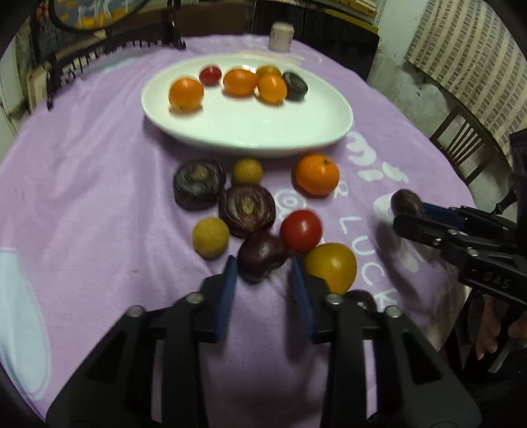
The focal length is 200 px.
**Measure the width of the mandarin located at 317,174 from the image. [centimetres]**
3.8 centimetres

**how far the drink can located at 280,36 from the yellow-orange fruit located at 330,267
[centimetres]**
59.0 centimetres

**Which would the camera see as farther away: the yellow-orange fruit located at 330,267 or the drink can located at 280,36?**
The drink can

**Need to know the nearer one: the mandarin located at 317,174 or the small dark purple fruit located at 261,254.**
The small dark purple fruit

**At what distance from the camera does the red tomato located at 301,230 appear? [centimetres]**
12.7 centimetres

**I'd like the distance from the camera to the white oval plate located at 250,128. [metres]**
0.202 metres

